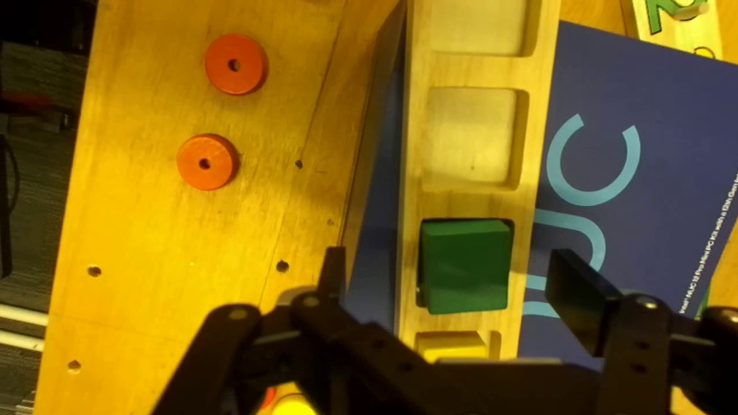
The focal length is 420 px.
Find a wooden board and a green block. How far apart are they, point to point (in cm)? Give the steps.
Wooden board: at (480, 42), depth ≈ 15.7 cm
Green block: at (464, 245), depth ≈ 16.4 cm
Gap across the image ≈ 7.6 cm
Depth gap = 16.4 - 15.7 = 0.7 cm
Straight-line distance = √(gap across the image² + depth gap²) = √(7.6² + 0.7²) = 7.6 cm
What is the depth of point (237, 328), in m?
0.104
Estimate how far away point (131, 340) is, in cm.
31.8
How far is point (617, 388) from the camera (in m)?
0.078
